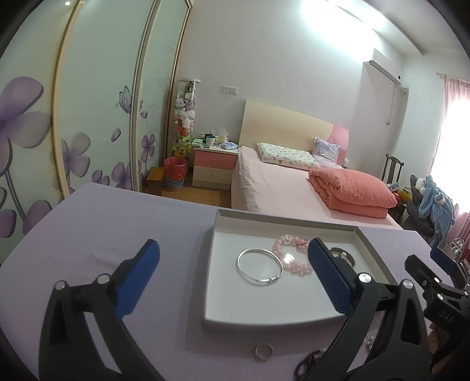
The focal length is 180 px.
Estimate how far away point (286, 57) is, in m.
1.67
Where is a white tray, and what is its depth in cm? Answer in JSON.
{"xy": [235, 302], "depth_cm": 19.7}
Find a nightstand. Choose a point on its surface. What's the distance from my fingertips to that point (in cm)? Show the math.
Where the fingertips would meet: pixel (234, 238), depth ≈ 13.1 cm
Nightstand: pixel (214, 163), depth ≈ 188.7 cm
Forward = object depth - fingertip depth = 188.7 - 13.1 = 175.6 cm
Right of the fingertips ≈ -20.9 cm
Down from the fingertips ≈ -33.1 cm
Straight-line distance = √(forward² + right² + down²) = √(175.6² + (-20.9)² + (-33.1)²) = 179.9 cm
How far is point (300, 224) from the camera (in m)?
0.34
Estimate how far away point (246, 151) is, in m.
1.94
